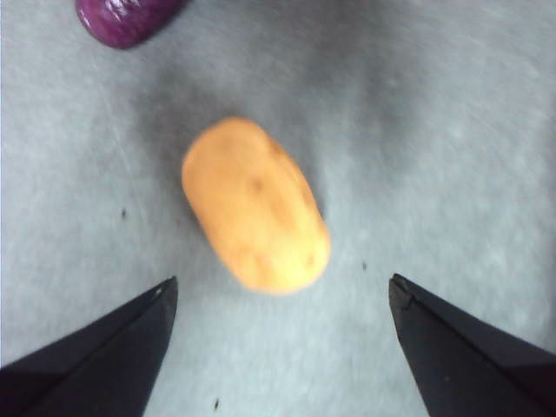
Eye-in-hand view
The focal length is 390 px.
check: width of the potato at pixel (256, 207) < 0.09m?
=> Yes
Okay, and how long is the potato at pixel (256, 207)? In meters, please. Digits only.
=> 0.093
What distance separates the potato at pixel (256, 207) from the camera? In meters, please. Digits only.
=> 0.180
Where along the depth axis is the purple eggplant at pixel (127, 17), counting from the camera? In meters, please. Digits only.
=> 0.188
